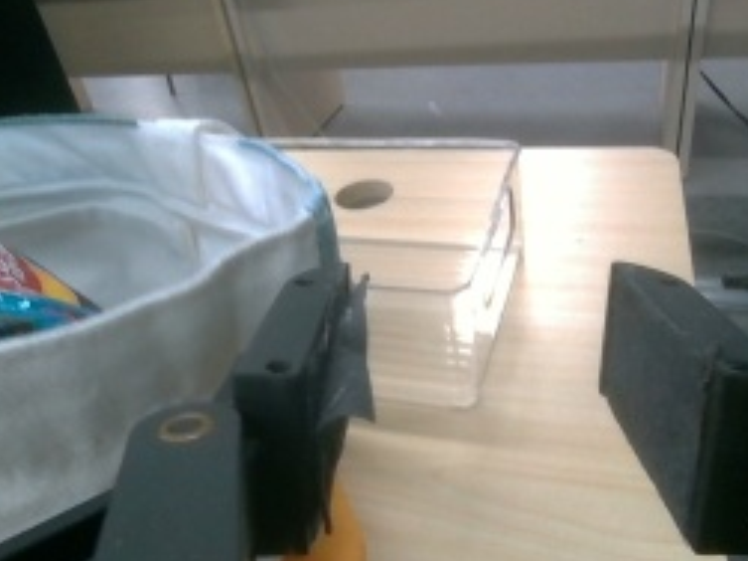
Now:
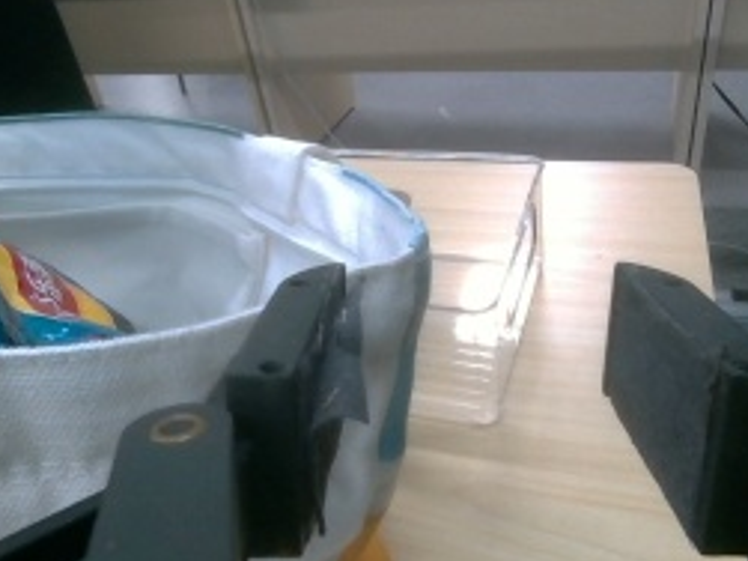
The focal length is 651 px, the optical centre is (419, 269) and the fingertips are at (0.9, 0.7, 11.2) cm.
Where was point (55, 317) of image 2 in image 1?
[15, 293]
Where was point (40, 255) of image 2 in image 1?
[2, 241]
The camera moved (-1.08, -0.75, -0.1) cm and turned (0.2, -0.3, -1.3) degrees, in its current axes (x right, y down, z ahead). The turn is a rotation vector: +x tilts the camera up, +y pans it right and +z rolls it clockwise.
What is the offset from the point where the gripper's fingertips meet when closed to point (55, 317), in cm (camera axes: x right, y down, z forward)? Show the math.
In image 1: (15, 293)
Lens distortion: small
With the camera's turn undone = (15, 293) rotated by (-0.2, 0.3, 1.3) degrees = (19, 286)
Shift in x = 19 − 55 = -36 px
Pixels from centre = 19 − 419 = -400 px
Depth = (focal length × move right − pixels from centre × move ahead) / shift = (651 × (-1.08) − (-400) × (-0.1)) / (-36) = (-703.08 − 40) / (-36) = -743.08 / (-36) = 20.6 cm
Right of the camera = (x − centre x) × depth / focal length = (55 − 419) × 20.6 / 651 = -11.5 cm
Down from the camera = (y − centre y) × depth / focal length = (317 − 269) × 20.6 / 651 = 1.5 cm
From the fingertips = (right, down, depth) − fingertips = (-11.5, 1.5, 20.6) − (0.9, 0.7, 11.2) = (-12.4, 0.8, 9.4) cm
Would closing now pinch that exact spot? no
